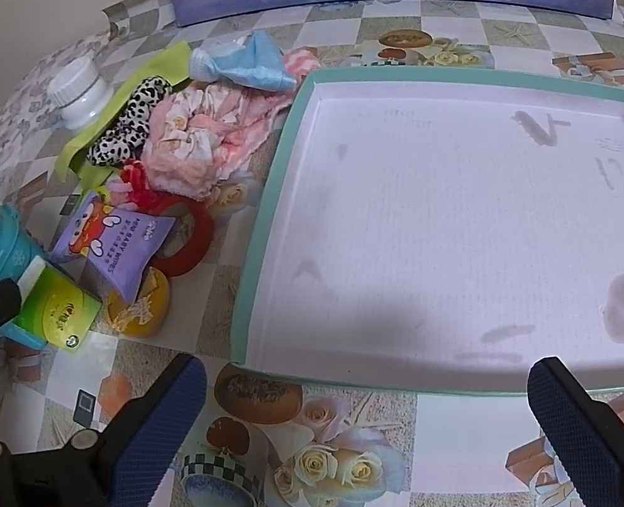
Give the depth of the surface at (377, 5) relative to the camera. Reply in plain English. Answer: The depth of the surface at (377, 5) is 385 mm.
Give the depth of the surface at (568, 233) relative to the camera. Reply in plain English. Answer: The depth of the surface at (568, 233) is 204 mm.
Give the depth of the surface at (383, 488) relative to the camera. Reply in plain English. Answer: The depth of the surface at (383, 488) is 167 mm.
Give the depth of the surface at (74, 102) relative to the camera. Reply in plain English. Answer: The depth of the surface at (74, 102) is 272 mm.
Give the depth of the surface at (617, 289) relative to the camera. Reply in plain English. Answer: The depth of the surface at (617, 289) is 178 mm.
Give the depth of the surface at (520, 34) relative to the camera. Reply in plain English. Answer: The depth of the surface at (520, 34) is 311 mm.
